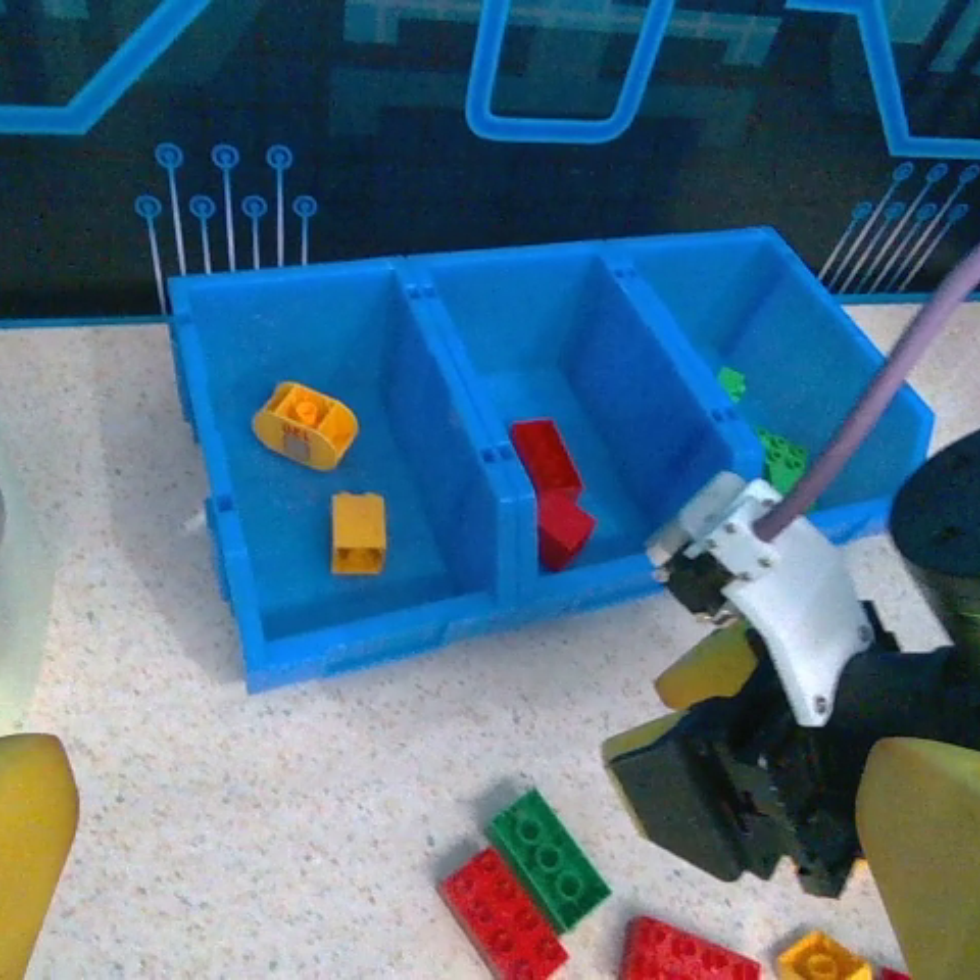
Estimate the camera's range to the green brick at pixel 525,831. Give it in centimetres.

About 41.5 cm from the camera.

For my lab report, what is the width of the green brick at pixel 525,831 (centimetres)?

Best guess: 3.6 cm.

